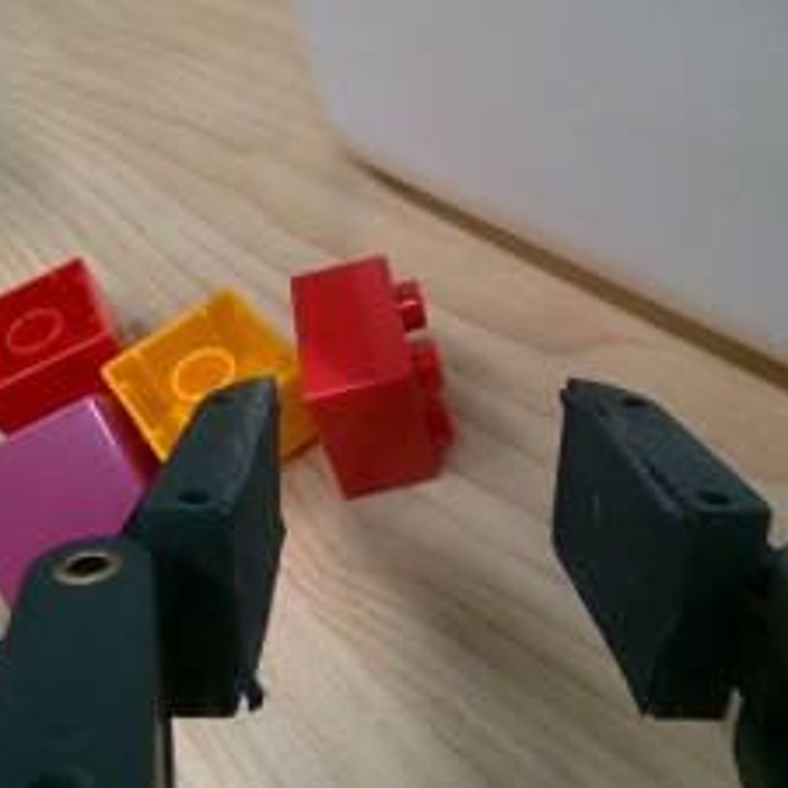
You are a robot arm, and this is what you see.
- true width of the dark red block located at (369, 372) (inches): 0.9
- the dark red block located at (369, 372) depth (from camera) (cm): 12.6
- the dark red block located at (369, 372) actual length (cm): 4.3
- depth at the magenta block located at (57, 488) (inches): 5.3
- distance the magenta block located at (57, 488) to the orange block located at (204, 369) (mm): 36
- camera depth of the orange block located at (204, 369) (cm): 15.1
